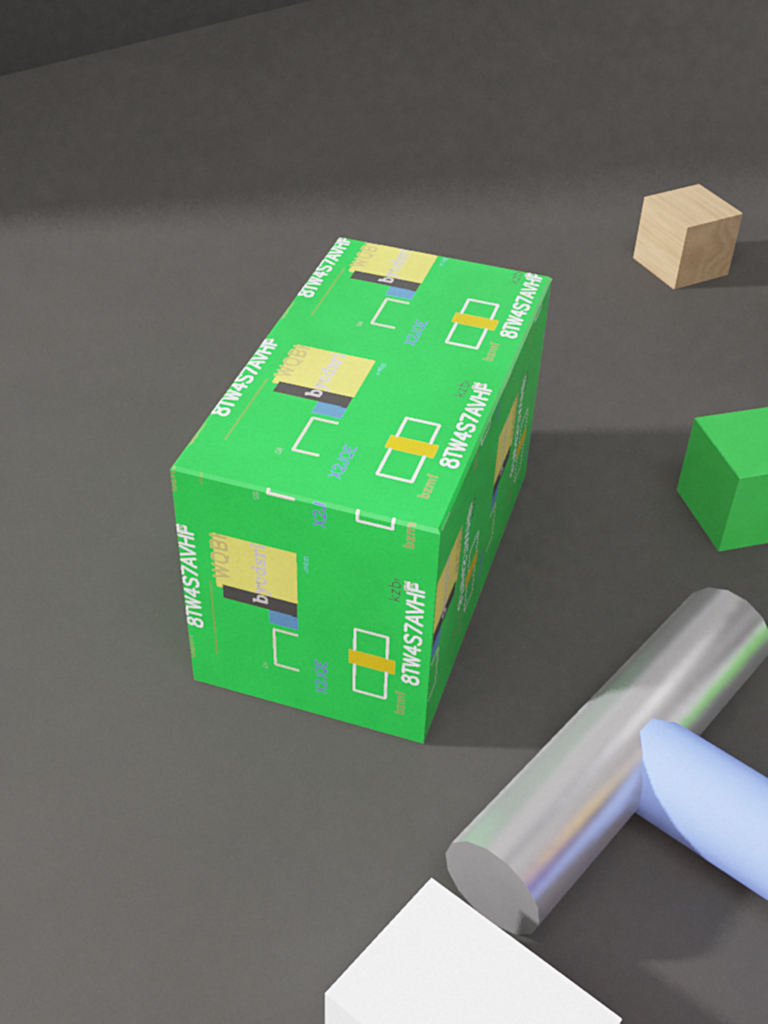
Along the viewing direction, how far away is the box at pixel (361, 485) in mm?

286 mm

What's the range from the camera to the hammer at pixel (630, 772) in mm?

294 mm

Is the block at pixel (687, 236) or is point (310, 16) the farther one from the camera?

point (310, 16)

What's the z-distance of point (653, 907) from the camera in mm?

292 mm

